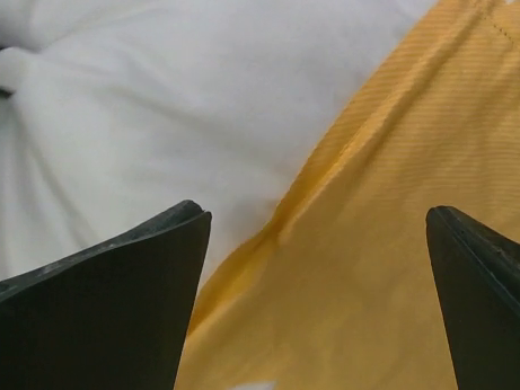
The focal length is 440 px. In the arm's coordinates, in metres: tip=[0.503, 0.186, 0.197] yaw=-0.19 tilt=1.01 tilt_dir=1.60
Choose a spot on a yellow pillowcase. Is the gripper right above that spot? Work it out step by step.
Yellow pillowcase: at (495, 117)
Where the gripper would land: (347, 209)
Error right in the picture ≈ 0.061 m
Error up in the picture ≈ 0.040 m
Picture right, in the arm's axes = (cos(yaw), sin(yaw)) = (cos(-0.19), sin(-0.19)) = (0.982, -0.189)
Picture up, in the arm's axes = (-sin(yaw), cos(yaw)) = (0.189, 0.982)
Move = error right × picture right + error up × picture up = 0.061 × (0.982, -0.189) + 0.040 × (0.189, 0.982) = (0.067, 0.028) m
New position = tip + move = (0.503, 0.186) + (0.067, 0.028) = (0.570, 0.214) m
Distance to move = √(0.067² + 0.028²) = 0.073 m
Lined up (within 0.02 m)? 0.073 ≥ 0.02, so no
